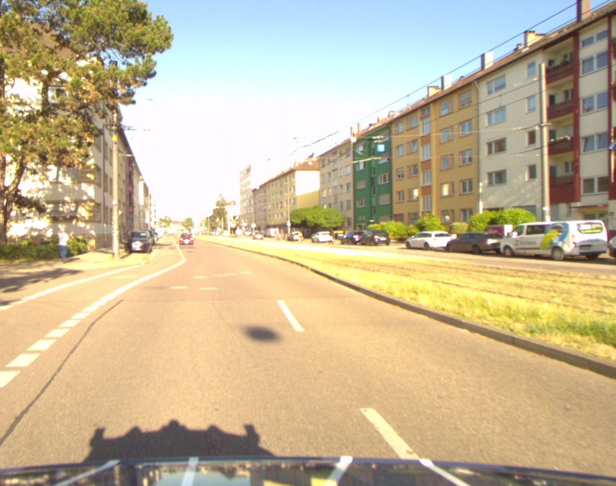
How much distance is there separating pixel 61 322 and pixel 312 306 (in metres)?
5.35

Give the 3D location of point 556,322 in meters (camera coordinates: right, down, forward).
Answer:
(3.46, 1.16, 7.86)

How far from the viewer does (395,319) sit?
8.98m

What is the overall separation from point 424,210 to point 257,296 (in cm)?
4685

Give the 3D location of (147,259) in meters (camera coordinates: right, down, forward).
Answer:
(-10.01, 1.09, 26.39)

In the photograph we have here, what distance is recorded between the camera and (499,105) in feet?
147

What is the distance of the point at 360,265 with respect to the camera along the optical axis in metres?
20.6

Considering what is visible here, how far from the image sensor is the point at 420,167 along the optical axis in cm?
5646

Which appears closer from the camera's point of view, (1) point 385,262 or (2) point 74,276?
(2) point 74,276

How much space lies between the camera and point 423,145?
5592 centimetres

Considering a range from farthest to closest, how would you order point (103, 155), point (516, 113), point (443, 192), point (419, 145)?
point (419, 145)
point (443, 192)
point (516, 113)
point (103, 155)

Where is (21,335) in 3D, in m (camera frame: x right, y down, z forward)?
(-4.73, 1.56, 6.60)

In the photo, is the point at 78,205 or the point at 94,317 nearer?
the point at 94,317

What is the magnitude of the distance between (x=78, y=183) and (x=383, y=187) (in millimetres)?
43109

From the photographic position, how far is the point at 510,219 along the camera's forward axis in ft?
131

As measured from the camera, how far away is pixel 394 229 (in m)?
55.9

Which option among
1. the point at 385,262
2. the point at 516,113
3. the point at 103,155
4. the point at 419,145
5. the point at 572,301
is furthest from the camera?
the point at 419,145

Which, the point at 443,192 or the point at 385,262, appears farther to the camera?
the point at 443,192

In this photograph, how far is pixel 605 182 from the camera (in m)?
38.4

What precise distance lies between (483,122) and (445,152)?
6.00 meters

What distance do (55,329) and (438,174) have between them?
166ft

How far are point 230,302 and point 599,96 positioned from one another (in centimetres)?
3521

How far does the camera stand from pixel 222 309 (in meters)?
9.70
